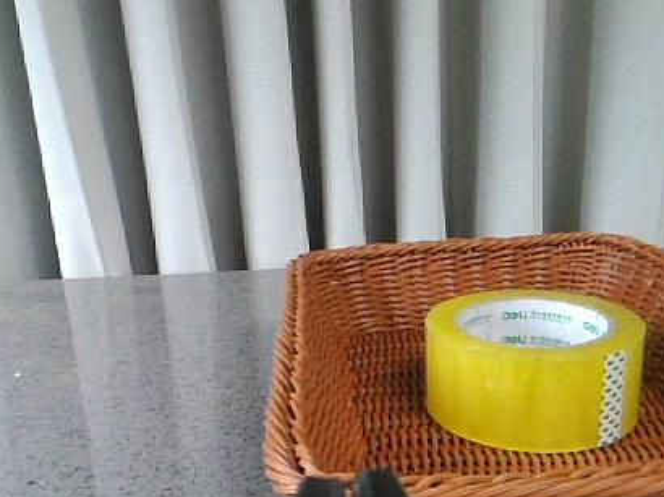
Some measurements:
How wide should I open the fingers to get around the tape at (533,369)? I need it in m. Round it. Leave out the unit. 0.11
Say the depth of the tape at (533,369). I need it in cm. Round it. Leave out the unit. 37
